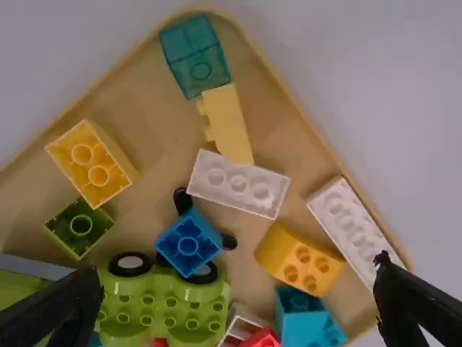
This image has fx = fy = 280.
Suppose a pointer is wrongly resting on the teal block @ x=195, y=54 instead of the yellow block @ x=94, y=163. To fix it, should it slide left or right in the picture?
Answer:
left
In this photo, which way should my eyes move to go from the teal block @ x=195, y=54 to the yellow block @ x=94, y=163, right or left?
Answer:
left
